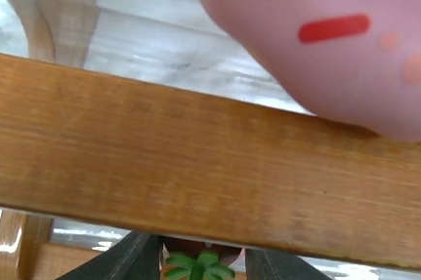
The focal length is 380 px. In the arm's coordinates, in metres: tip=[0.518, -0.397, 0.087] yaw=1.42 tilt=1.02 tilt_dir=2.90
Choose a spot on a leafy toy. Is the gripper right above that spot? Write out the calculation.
Leafy toy: at (195, 276)
Going straight down, the gripper lands at: (202, 224)
Gap right in the image ≈ -0.004 m
Gap up in the image ≈ -0.019 m
Image right, in the arm's axes = (cos(yaw), sin(yaw)) = (cos(1.42), sin(1.42)) = (0.150, 0.989)
Image up, in the arm's axes = (-sin(yaw), cos(yaw)) = (-0.989, 0.150)
Move = gap right · image right + gap up · image up = -0.004 · (0.150, 0.989) + (-0.019) · (-0.989, 0.150) = (0.018, -0.007) m
Goal = tip + move = (0.518, -0.397) + (0.018, -0.007) = (0.536, -0.404) m
Distance to move = √(0.018² + (-0.007)²) = 0.019 m
Lined up (within 0.02 m)? 0.019 < 0.02, so yes
